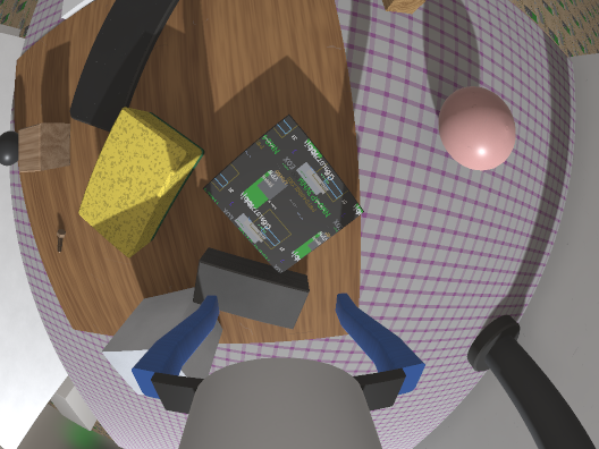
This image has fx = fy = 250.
Which way must you shift to be aligned with the phone at pixel <123, 50>: left or right?
A. right
B. left
Answer: B
Which way must you shift to be aligned with the sponge at pixel <137, 179>: left or right?
A. left
B. right
Answer: A
Which way must you shift to be aligned with the ball at pixel <477, 128>: left or right?
A. right
B. left
Answer: A
Which way must you shift to be aligned with the block at pixel <44, 146>: left or right?
A. left
B. right
Answer: A
Which way must you shift to be aligned with the block at pixel <153, 327>: left or right?
A. right
B. left
Answer: B
